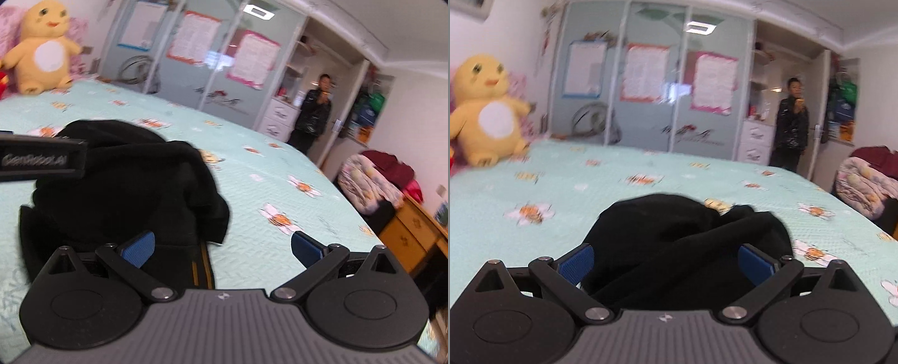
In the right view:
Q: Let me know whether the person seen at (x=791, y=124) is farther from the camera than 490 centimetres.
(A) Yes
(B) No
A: (B)
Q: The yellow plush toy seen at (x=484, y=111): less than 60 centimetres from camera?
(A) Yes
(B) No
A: (B)
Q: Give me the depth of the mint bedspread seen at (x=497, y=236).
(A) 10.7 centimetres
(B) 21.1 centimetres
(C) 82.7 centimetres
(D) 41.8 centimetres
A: (D)
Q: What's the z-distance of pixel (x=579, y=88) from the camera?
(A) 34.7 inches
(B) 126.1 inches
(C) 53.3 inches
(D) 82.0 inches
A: (D)
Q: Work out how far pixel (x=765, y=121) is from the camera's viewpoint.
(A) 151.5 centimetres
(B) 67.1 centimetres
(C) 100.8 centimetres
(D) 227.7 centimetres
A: (D)
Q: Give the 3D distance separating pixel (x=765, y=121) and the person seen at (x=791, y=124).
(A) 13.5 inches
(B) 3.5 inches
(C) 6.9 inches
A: (A)
